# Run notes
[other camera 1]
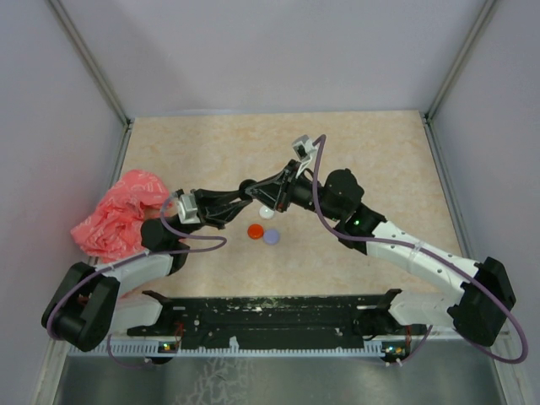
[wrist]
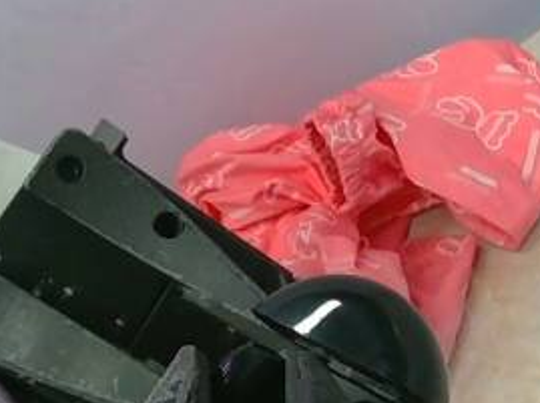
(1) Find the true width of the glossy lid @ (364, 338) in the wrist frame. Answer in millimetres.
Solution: 17 mm
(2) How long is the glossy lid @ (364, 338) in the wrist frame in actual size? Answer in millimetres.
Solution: 35 mm
